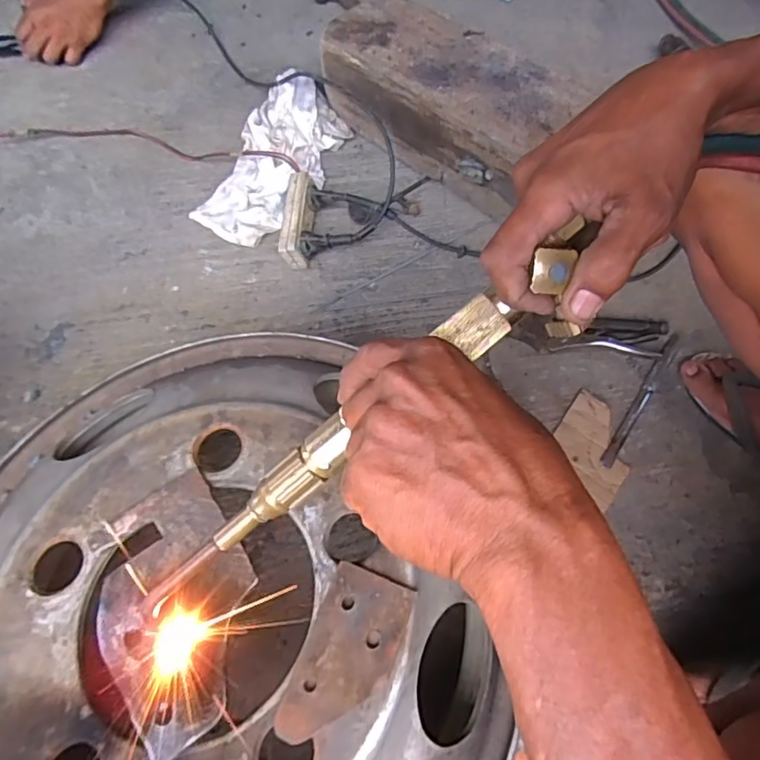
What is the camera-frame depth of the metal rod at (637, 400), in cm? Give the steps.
Edges: (677, 333), (605, 465)
True size across the view ≈ 18.2 cm
Size in pixels = √((677 - 605)² + (465 - 333)²) = 150 px
Focal length ≈ 540 px
Distance = focal length × true size / size in pixels = 540 × 18.2 / 150 = 65.5 cm
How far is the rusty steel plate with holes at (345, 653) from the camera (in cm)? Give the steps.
Edges: (367, 569), (290, 744)
True size across the view ≈ 11.8 cm
Size in pixels = √((367 - 290)² + (744 - 569)²) = 191 px
Distance = focal length × true size / size in pixels = 540 × 11.8 / 191 = 33.4 cm
